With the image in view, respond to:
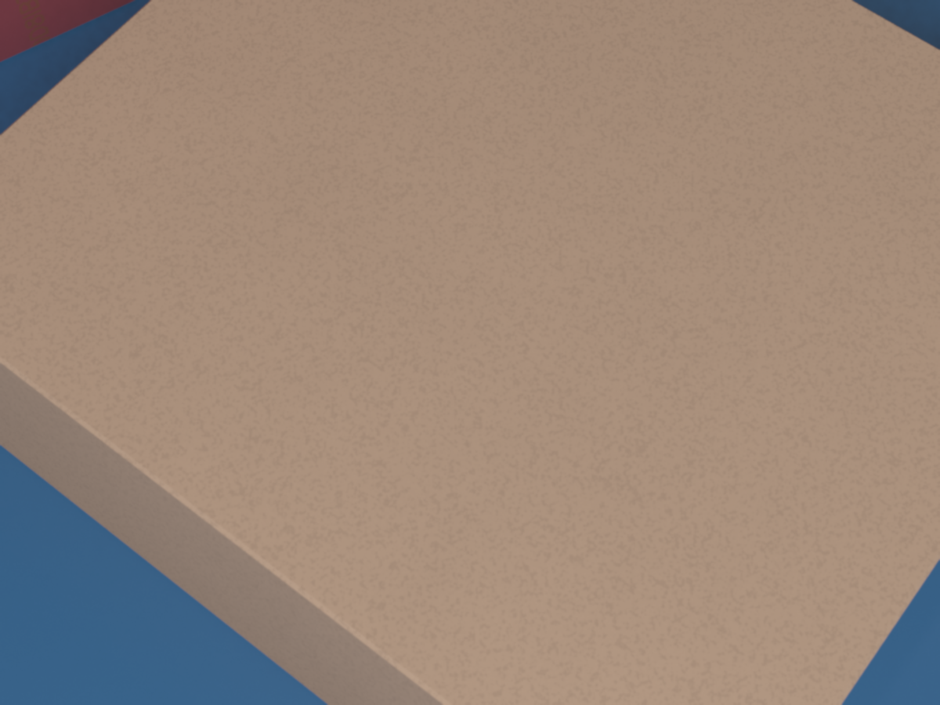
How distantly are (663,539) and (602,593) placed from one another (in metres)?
0.015

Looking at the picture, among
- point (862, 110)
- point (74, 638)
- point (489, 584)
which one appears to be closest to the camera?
point (489, 584)

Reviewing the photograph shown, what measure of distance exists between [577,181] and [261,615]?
0.110 m

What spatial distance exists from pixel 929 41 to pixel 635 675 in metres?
0.236

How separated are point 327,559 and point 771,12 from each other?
15.7 cm

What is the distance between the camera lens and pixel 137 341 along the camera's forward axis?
12.23 inches

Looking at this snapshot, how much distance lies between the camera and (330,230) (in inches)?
12.71

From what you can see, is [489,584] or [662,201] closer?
[489,584]

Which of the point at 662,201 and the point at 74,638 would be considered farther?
the point at 74,638

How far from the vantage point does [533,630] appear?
0.284 meters

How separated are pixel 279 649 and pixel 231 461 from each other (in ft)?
0.201

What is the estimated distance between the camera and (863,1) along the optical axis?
1.470 ft

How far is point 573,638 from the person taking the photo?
0.284 metres

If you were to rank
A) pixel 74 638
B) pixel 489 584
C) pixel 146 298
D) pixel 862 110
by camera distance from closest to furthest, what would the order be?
pixel 489 584
pixel 146 298
pixel 862 110
pixel 74 638

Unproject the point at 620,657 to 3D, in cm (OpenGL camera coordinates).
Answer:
(2.6, -5.4, -28.2)

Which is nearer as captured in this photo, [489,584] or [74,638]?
[489,584]

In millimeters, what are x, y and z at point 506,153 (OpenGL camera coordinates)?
(8, 41, -332)

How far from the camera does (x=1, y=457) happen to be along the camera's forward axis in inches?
14.99

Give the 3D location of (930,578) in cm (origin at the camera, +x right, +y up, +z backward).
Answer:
(10.6, -5.2, -36.9)

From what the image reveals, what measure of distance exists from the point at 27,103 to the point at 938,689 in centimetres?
27.4

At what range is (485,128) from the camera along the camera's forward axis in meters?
0.335

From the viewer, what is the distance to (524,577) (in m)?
0.289

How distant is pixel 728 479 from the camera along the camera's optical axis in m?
0.298
